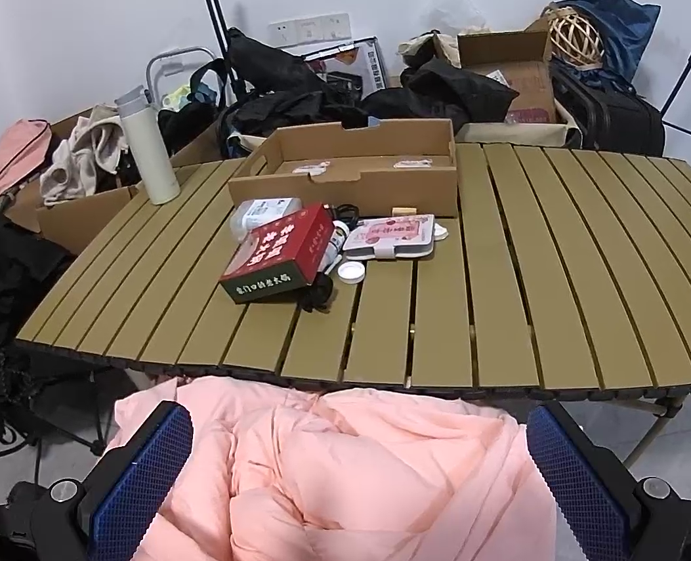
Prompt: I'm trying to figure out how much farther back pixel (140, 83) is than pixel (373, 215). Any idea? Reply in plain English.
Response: The front-to-back separation from pixel (373, 215) back to pixel (140, 83) is 66.0 centimetres.

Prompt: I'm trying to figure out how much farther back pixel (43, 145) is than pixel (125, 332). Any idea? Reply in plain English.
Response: The front-to-back separation from pixel (125, 332) back to pixel (43, 145) is 68.3 centimetres.

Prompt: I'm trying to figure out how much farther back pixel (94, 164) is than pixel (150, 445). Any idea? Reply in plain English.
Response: The front-to-back separation from pixel (150, 445) back to pixel (94, 164) is 73.7 centimetres.

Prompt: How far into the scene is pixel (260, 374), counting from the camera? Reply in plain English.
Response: Measured from the camera, pixel (260, 374) is 36.3 centimetres away.

